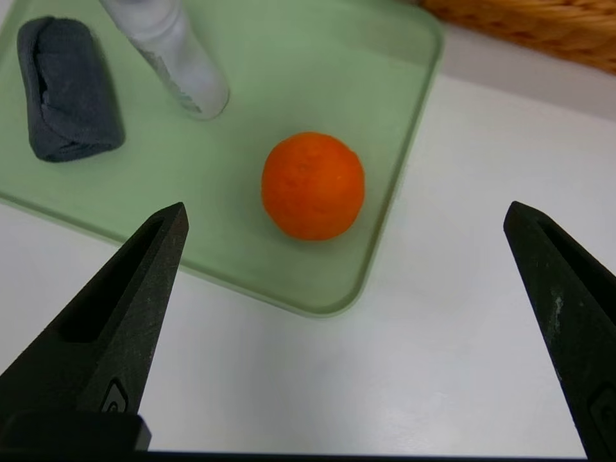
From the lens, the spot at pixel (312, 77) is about 13.9in away.
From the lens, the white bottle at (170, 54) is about 10.4in away.
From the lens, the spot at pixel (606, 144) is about 12.8in away.
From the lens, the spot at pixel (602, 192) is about 12.6in away.
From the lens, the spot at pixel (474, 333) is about 12.1in away.
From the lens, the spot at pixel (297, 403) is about 12.1in away.
